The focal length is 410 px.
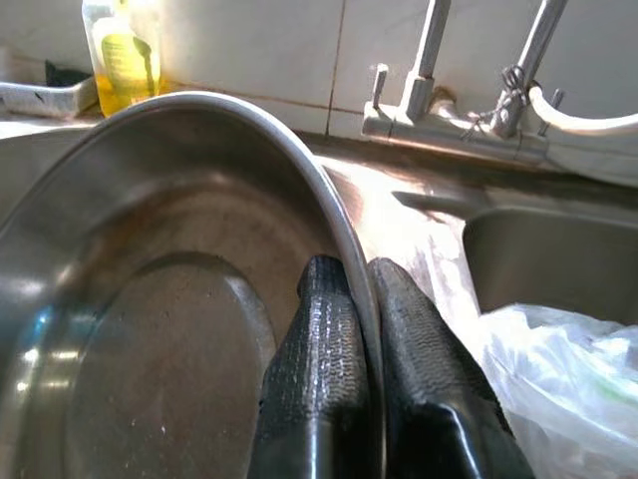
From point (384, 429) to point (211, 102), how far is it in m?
0.094

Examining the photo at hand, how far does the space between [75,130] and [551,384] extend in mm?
467

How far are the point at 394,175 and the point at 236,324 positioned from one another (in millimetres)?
305

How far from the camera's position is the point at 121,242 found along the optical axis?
6.89 inches

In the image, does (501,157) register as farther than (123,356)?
Yes

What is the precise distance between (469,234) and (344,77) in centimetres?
21.3

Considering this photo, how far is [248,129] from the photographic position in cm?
11.4

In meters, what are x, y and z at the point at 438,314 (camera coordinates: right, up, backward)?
(0.021, -0.015, -0.073)

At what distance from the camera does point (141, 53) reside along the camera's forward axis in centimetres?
40.3

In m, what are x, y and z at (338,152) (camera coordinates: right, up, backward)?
(0.019, 0.088, -0.438)

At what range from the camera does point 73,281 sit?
178 mm

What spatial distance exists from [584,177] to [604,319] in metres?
0.155

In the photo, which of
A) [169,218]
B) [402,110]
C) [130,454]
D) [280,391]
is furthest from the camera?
[402,110]

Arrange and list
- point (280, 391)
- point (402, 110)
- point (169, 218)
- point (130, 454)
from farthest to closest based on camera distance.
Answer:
point (402, 110) → point (169, 218) → point (130, 454) → point (280, 391)

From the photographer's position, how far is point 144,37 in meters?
0.403

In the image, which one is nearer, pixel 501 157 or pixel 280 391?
pixel 280 391

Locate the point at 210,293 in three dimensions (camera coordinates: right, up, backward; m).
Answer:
(-0.040, -0.022, -0.147)

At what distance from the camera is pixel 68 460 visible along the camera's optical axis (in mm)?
150

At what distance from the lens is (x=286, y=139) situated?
98mm

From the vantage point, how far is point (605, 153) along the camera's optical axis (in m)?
0.428

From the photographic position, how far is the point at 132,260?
6.82 inches

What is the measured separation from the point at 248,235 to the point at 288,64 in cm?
34.2
